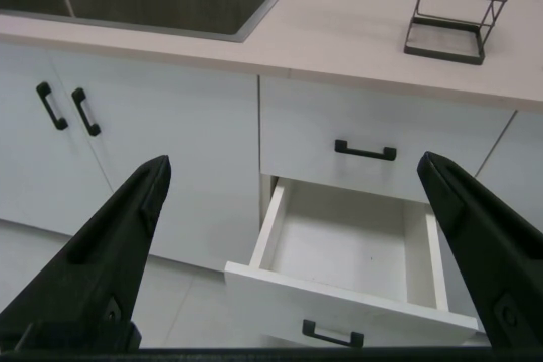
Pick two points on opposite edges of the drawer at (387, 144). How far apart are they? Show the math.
True size ≈ 36.8 cm
Edge pixels: (261, 127), (484, 158)
Size in the image = √((484 − 261)² + (158 − 127)²) = 225 px
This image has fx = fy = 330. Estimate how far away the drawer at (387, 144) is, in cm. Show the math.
Depth = focal length × true size ÷ size in the image = 330 × 36.8 ÷ 225 = 54.0 cm
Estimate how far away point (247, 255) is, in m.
0.873
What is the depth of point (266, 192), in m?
0.691
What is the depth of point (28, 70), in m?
0.616
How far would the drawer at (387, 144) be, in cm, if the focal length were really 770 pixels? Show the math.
Depth = focal length × true size ÷ size in the image = 770 × 36.8 ÷ 225 = 125.9 cm
